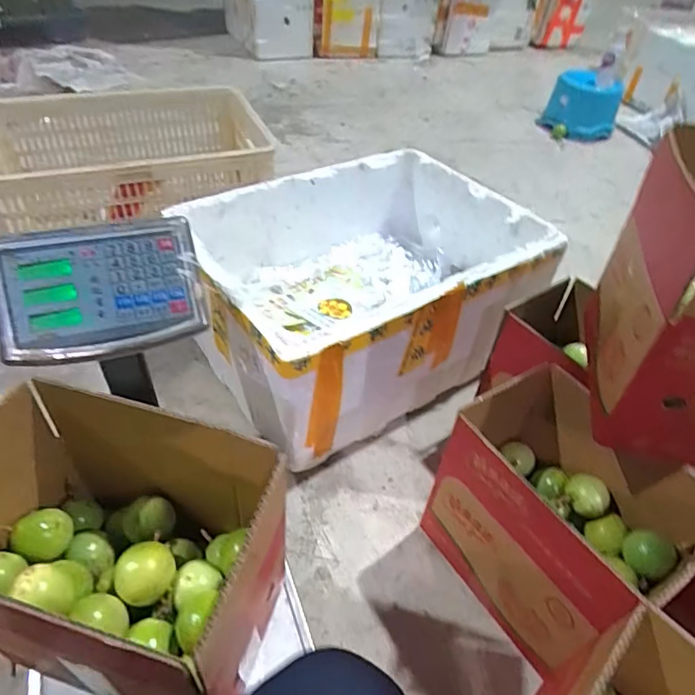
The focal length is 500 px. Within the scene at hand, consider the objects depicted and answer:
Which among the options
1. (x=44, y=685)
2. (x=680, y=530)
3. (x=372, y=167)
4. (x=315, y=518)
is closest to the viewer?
(x=44, y=685)

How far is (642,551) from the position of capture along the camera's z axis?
60.3 cm

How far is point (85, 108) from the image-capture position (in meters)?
1.202

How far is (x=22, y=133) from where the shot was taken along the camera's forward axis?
129.8cm

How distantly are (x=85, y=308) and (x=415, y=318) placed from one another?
0.443m

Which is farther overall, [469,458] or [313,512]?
[313,512]

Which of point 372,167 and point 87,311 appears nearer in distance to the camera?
point 87,311

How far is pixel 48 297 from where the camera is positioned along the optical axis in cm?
60.6

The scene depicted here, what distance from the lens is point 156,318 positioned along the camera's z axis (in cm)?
64.5

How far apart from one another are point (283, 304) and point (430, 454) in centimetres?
39.9

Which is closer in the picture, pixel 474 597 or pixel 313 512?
pixel 474 597

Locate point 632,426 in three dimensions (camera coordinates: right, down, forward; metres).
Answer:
(0.315, 0.087, 0.558)

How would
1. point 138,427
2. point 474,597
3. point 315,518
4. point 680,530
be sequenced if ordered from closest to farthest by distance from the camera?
point 138,427 < point 680,530 < point 474,597 < point 315,518

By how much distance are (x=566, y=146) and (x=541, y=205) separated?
701mm

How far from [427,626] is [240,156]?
0.924m

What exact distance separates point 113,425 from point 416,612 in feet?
1.626

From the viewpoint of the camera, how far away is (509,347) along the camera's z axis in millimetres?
801

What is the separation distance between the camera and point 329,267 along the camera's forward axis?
114.6 centimetres

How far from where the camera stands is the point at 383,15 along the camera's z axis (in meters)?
2.409

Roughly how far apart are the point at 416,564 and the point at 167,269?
0.557 meters

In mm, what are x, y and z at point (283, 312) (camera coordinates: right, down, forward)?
(-122, -67, 959)

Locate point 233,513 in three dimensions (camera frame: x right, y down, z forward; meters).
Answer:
(-0.128, 0.186, 0.567)

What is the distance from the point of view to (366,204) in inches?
44.29
